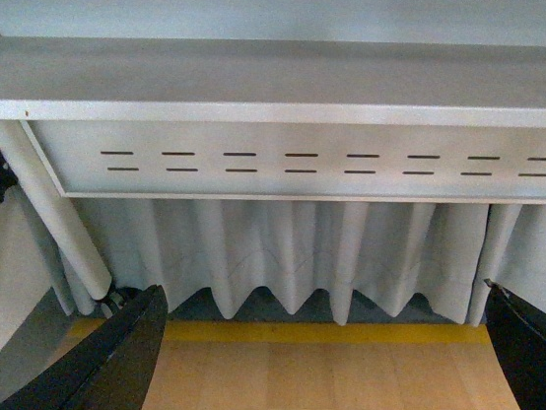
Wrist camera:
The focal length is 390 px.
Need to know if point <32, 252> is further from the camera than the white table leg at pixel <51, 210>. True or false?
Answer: True
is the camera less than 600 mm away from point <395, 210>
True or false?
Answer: False
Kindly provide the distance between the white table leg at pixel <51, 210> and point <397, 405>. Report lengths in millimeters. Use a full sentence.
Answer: Between the white table leg at pixel <51, 210> and point <397, 405>, the distance is 645 mm.
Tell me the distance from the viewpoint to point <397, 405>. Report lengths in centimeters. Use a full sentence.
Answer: The camera is separated from point <397, 405> by 67.9 cm.
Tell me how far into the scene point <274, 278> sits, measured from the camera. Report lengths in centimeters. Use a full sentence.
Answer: From the lens, point <274, 278> is about 79.9 cm away.
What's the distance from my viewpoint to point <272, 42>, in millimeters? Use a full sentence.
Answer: Measured from the camera, point <272, 42> is 531 mm away.
